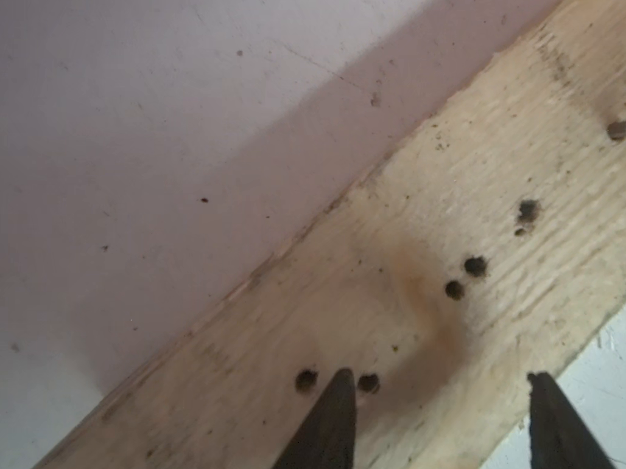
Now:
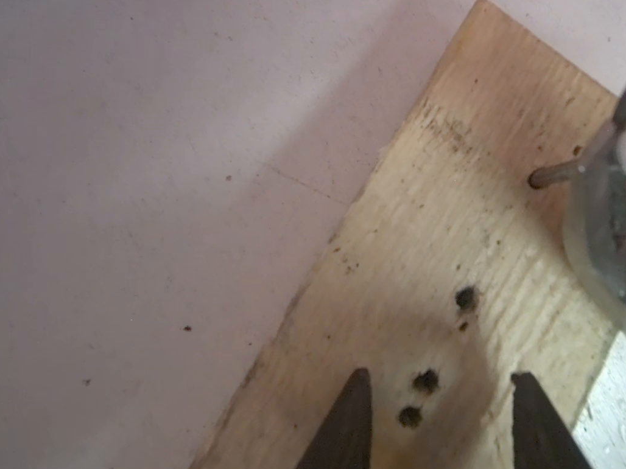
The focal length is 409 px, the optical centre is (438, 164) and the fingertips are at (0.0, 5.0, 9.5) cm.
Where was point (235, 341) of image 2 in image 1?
[252, 213]
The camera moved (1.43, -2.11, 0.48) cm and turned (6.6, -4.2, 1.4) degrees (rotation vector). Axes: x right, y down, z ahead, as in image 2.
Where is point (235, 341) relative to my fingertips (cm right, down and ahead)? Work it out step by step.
Match in image 1: (252, 213)
Lens distortion: small, but non-square pixels can throw off triangulation
Estimated depth ≈ 13.2 cm
Right of the camera ≈ -6.6 cm
Down from the camera ≈ 5.4 cm
Offset = (right, down, depth) - fingertips = (-6.6, 5.4, 13.2) - (0.0, 5.0, 9.5) = (-6.6, 0.4, 3.7) cm
Is that point where the fingertips would close? no
